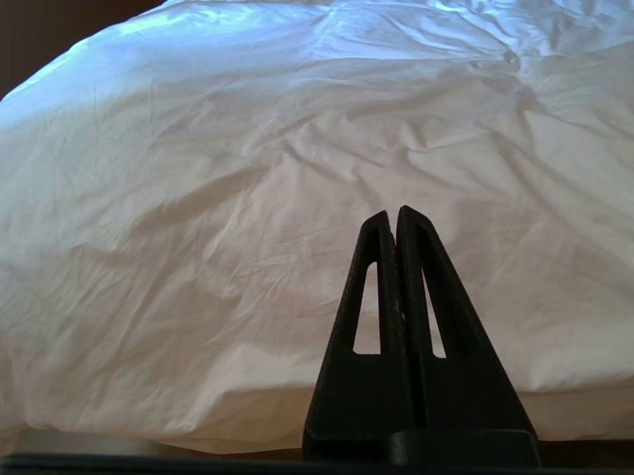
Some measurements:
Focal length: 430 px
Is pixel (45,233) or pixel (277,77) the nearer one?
pixel (45,233)
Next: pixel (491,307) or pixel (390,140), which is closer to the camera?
pixel (491,307)
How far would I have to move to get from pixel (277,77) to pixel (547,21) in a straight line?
~518 mm
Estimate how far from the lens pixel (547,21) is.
~720 mm
